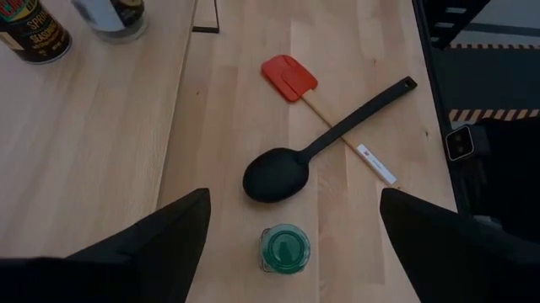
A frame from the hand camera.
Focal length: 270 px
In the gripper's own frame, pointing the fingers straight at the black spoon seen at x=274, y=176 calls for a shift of 7 mm left and 95 mm down.
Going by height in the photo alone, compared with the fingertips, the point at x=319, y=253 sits lower.
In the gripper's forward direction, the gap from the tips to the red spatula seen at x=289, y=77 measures 365 mm.
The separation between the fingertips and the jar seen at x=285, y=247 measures 155 mm.
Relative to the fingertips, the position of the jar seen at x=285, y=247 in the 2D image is lower.
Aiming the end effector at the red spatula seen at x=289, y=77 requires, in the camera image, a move up.
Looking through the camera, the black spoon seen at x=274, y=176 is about 360 mm away.
